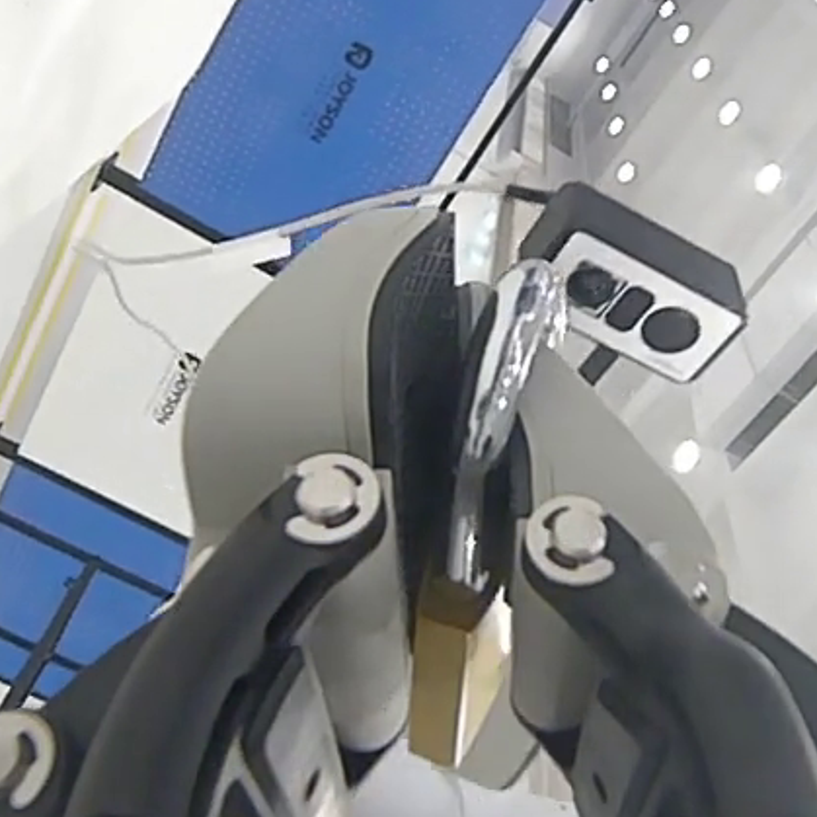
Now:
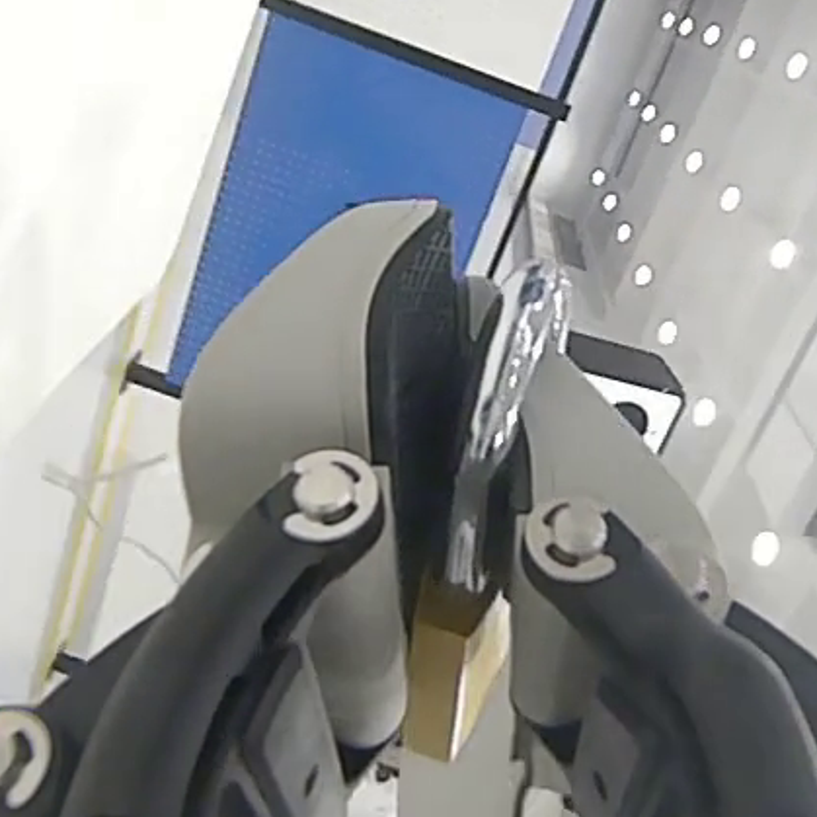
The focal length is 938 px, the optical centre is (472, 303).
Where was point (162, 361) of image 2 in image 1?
[139, 167]
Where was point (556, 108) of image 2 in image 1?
out of view
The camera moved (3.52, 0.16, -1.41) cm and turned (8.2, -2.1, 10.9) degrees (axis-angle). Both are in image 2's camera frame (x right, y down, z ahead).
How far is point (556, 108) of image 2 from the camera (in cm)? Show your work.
Match in image 1: out of view, so can't triangulate
Depth by eye ≈ 309.3 cm
